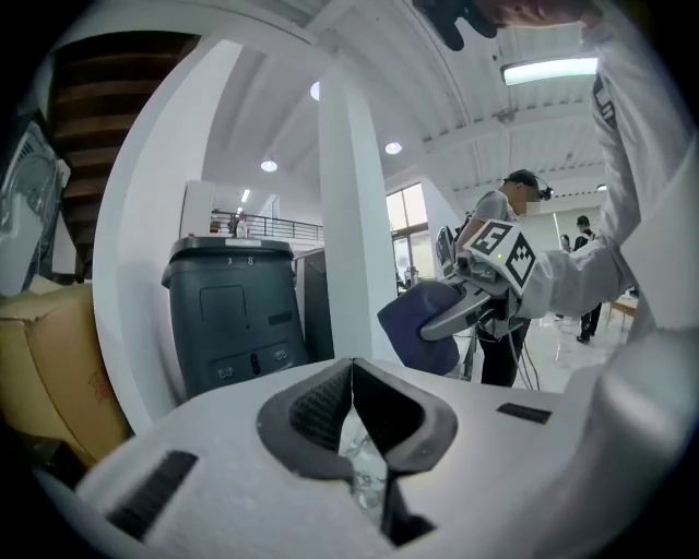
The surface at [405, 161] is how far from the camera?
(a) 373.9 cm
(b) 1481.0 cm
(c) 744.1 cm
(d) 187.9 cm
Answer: (a) 373.9 cm
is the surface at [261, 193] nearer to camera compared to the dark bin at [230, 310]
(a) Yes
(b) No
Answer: (b) No
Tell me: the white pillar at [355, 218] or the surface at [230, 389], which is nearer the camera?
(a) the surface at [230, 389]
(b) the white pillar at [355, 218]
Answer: (a) the surface at [230, 389]
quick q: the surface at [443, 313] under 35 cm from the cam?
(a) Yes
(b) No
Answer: (a) Yes
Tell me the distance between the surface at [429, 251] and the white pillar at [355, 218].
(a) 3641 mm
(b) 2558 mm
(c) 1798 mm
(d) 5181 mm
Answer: (d) 5181 mm
